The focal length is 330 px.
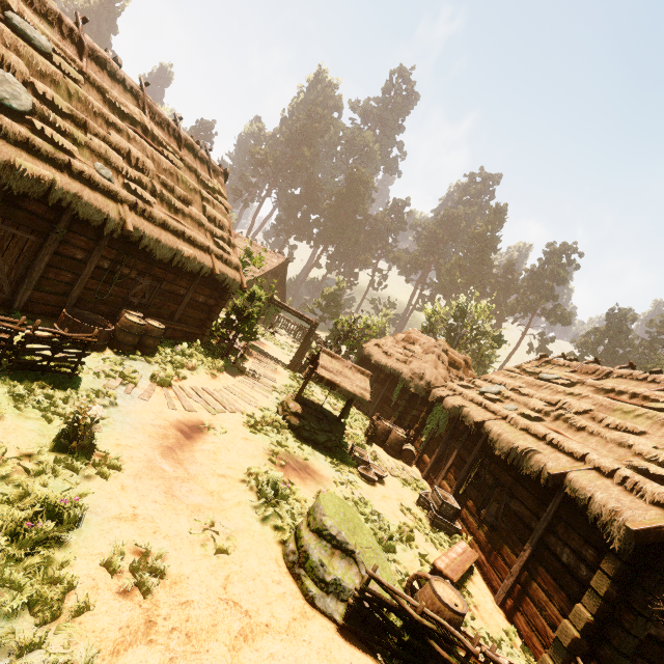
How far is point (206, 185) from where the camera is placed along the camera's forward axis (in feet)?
49.3

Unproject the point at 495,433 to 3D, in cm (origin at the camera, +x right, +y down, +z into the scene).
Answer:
(532, 329, 1081)

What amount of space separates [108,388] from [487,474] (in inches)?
442

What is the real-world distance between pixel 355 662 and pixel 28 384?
23.3ft

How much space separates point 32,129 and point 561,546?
1530cm

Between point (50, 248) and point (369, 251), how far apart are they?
195 ft

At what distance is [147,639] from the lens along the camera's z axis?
3.60m

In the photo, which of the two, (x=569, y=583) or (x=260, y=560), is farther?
(x=569, y=583)

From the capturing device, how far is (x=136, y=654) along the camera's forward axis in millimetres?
3424

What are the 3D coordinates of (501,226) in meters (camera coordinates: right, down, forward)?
(31.14, -19.33, 60.94)

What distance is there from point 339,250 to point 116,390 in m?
58.8

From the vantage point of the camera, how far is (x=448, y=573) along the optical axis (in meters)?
6.88

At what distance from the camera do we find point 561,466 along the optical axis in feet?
26.2

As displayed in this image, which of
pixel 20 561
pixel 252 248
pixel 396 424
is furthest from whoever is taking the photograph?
pixel 252 248

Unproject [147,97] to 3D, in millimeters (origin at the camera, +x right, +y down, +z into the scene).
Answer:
(-6864, -8759, 12375)

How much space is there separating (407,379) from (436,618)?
552 inches

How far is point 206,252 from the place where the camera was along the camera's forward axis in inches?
531

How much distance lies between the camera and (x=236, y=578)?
16.1 feet

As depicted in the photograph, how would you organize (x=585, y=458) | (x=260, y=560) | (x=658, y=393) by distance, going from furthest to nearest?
(x=658, y=393) → (x=585, y=458) → (x=260, y=560)

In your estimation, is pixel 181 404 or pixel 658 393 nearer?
pixel 181 404

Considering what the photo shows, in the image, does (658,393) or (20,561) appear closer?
(20,561)

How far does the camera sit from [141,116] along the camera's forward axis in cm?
1167

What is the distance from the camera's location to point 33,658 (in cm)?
295
